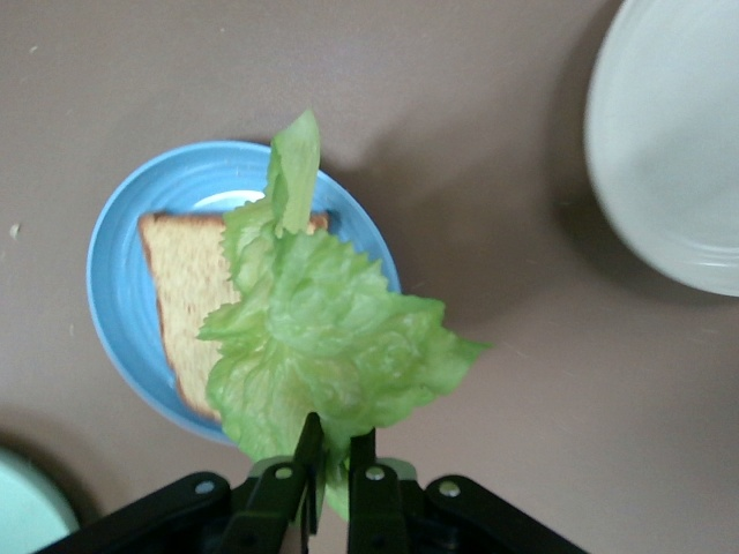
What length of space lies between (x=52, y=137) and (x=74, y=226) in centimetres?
5.9

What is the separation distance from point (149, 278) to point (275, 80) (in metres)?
0.154

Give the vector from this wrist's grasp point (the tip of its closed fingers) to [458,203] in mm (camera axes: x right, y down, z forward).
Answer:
(65, -107, 114)

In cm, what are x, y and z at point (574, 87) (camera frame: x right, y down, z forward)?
(11.4, -10.8, 25.0)

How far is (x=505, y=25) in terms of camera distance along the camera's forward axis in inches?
9.61

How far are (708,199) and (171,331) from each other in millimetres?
340

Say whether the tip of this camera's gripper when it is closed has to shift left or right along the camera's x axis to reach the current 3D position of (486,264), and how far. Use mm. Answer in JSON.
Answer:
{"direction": "right", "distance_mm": 85}

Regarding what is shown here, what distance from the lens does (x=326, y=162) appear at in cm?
27.9

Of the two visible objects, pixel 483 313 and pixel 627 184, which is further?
pixel 483 313

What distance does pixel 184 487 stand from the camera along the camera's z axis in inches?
4.28

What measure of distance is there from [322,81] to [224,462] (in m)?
0.299

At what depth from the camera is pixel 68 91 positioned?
0.281 meters

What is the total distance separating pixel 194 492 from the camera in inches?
4.21

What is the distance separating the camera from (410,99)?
262 millimetres

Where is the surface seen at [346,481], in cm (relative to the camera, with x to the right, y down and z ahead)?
(-0.8, 6.3, 13.7)

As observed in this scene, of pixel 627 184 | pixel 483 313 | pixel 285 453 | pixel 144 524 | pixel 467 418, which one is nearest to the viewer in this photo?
pixel 144 524

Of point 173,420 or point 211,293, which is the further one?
point 173,420

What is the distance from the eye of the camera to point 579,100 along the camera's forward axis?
252mm

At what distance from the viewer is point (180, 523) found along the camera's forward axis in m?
0.099

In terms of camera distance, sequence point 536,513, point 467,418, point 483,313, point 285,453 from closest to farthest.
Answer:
point 285,453 < point 483,313 < point 467,418 < point 536,513

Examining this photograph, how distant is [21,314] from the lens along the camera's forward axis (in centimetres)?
33.7

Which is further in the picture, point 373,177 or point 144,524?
point 373,177

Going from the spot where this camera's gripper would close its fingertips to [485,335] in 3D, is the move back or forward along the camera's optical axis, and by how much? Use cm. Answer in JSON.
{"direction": "forward", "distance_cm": 14.0}

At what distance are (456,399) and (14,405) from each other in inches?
14.19

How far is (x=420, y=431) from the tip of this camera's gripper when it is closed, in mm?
185

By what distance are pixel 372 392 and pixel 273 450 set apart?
4.8 centimetres

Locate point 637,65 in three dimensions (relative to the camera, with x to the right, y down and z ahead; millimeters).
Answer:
(142, -114, 236)
